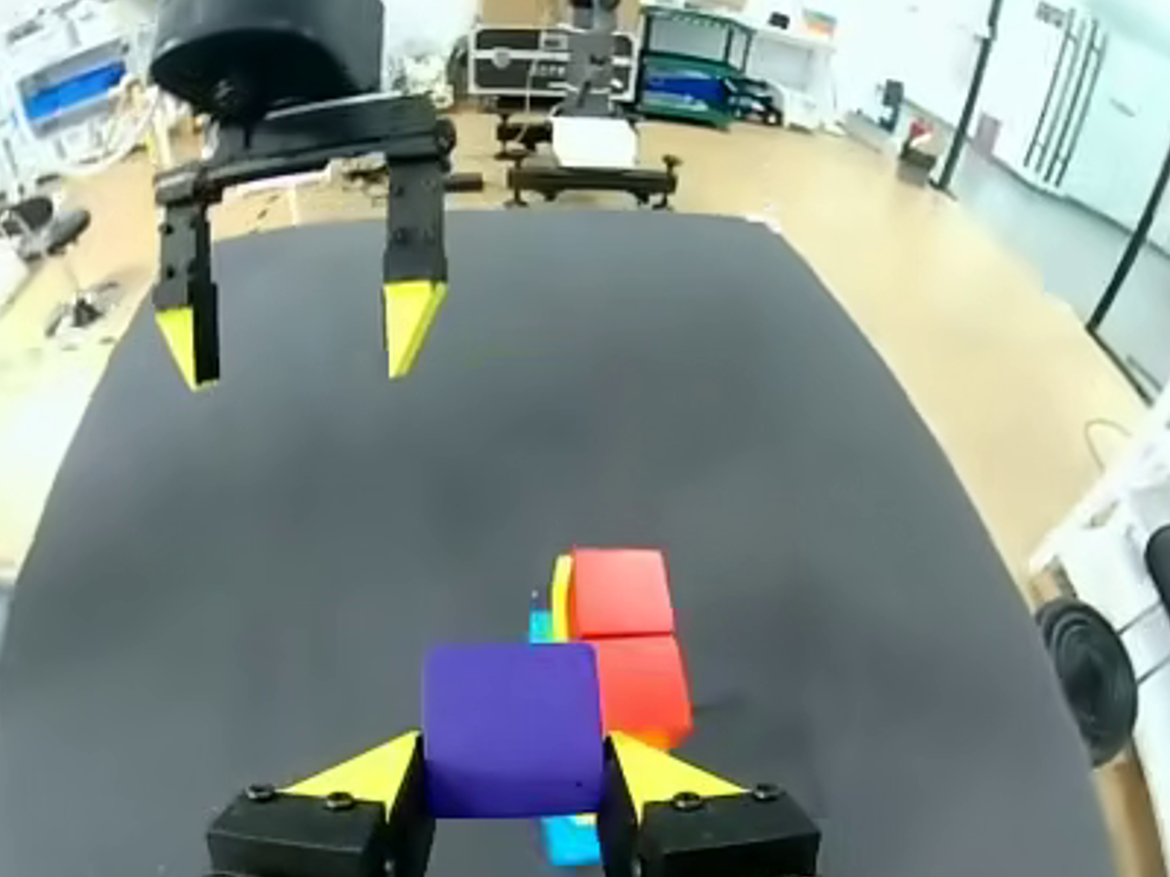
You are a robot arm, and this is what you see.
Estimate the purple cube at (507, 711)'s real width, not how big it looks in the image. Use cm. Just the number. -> 2.9
